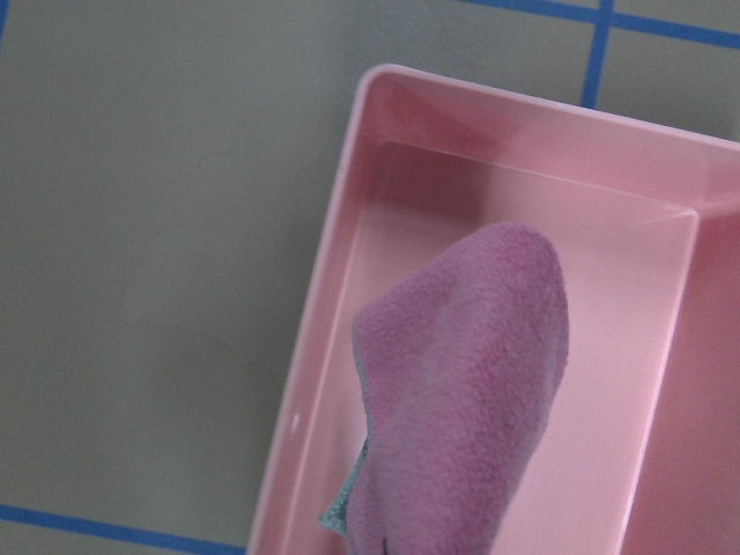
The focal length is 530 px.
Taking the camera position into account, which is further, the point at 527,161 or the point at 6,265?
the point at 6,265

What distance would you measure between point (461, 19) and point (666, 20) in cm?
13.8

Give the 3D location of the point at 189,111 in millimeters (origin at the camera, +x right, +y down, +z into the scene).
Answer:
(-123, -111, 361)

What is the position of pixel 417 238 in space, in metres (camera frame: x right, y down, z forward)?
(0.031, -0.025, 0.358)

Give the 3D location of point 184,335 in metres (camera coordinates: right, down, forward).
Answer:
(-0.127, 0.041, 0.364)

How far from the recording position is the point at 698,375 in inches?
12.91

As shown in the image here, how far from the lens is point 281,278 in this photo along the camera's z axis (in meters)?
0.36

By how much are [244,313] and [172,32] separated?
19.6 cm

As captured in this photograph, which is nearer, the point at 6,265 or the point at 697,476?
the point at 697,476

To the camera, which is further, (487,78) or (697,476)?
(487,78)

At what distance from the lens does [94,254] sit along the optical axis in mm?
363

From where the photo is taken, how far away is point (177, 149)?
1.187 feet

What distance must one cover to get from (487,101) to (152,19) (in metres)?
0.24

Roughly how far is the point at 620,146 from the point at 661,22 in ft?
0.46

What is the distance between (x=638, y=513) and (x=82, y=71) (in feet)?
1.56

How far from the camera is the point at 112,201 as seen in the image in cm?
36.3

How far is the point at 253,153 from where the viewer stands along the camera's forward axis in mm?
361

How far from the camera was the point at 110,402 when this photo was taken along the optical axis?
365 mm

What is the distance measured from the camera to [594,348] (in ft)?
1.17

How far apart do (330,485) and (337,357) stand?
0.282 ft

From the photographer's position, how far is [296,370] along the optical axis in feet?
0.84
